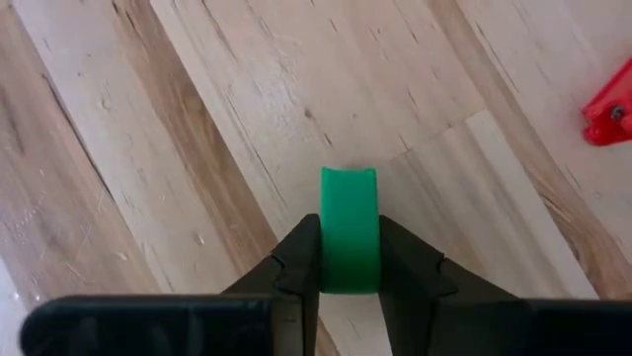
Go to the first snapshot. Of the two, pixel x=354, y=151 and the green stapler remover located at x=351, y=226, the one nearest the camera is the green stapler remover located at x=351, y=226.
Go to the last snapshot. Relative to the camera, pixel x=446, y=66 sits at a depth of 11.4 cm.
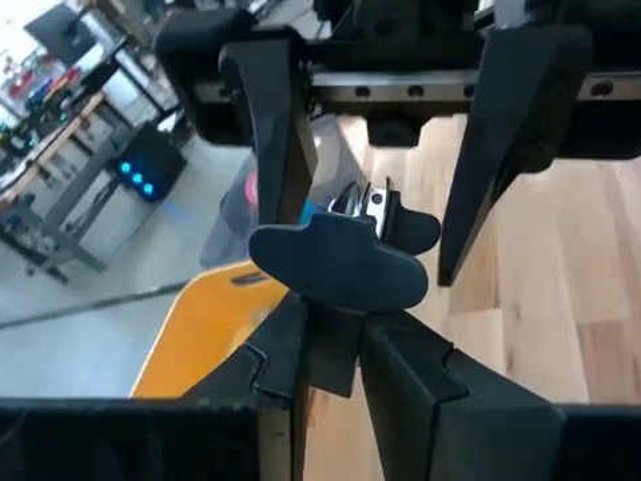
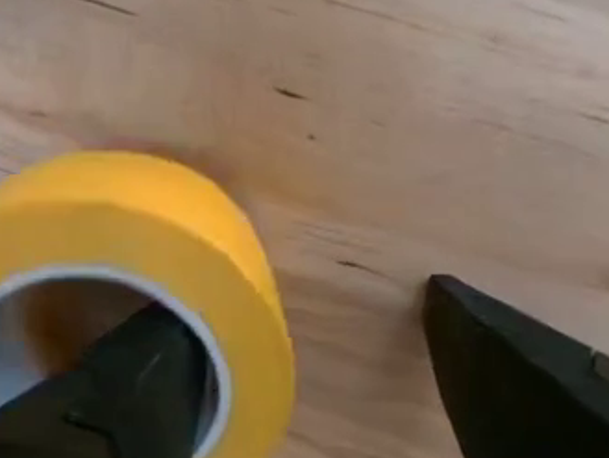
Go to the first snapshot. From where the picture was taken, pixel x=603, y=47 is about 11.5 cm away.
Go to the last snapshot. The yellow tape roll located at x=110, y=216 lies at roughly 7.8 cm from the camera.
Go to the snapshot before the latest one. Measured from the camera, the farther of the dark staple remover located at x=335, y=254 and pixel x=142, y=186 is pixel x=142, y=186.
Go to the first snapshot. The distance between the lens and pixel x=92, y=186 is 11.1 cm.
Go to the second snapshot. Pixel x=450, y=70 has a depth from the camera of 15.7 cm.
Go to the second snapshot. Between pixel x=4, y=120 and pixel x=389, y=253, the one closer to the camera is pixel x=389, y=253.
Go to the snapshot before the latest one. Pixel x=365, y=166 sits 53.2 cm from the camera.
